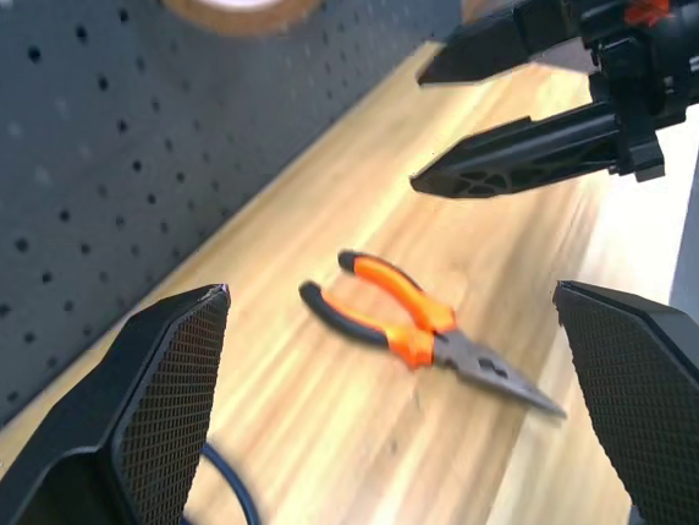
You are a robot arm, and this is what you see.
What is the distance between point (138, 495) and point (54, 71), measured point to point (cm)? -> 20.8 cm.
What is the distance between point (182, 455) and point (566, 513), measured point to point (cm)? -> 20.6 cm.
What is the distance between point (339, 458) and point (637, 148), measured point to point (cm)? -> 18.8 cm.
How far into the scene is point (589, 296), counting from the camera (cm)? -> 9.4 cm.
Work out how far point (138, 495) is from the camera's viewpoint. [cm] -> 6.3 cm.
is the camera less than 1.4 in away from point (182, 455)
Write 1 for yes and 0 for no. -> 0
